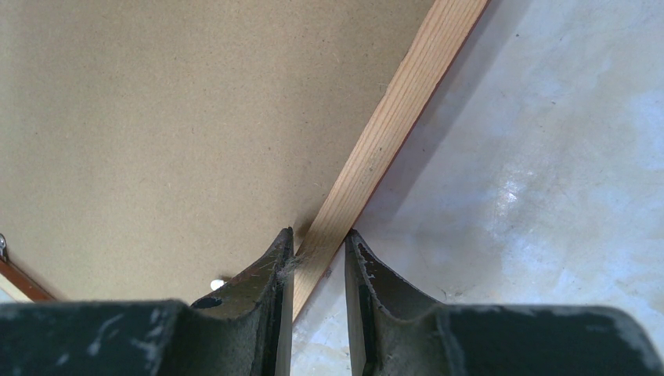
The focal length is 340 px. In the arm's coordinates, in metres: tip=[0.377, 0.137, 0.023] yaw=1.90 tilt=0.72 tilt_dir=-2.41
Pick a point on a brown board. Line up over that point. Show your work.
Brown board: pixel (187, 107)
Where the gripper would land: (323, 237)
Gap right in the picture ~ -0.066 m
Gap up in the picture ~ 0.055 m
Picture right, in the arm's axes = (cos(yaw), sin(yaw)) = (cos(1.90), sin(1.90)) = (-0.323, 0.946)
Picture up, in the arm's axes = (-sin(yaw), cos(yaw)) = (-0.946, -0.323)
Move = gap right * picture right + gap up * picture up = -0.066 * (-0.323, 0.946) + 0.055 * (-0.946, -0.323) = (-0.031, -0.080) m
Goal = tip + move = (0.377, 0.137) + (-0.031, -0.080) = (0.346, 0.057) m
Distance to move = sqrt((-0.031)**2 + (-0.080)**2) = 0.086 m
Lined up before moving (within 0.02 m)? 0.086 >= 0.02, so no
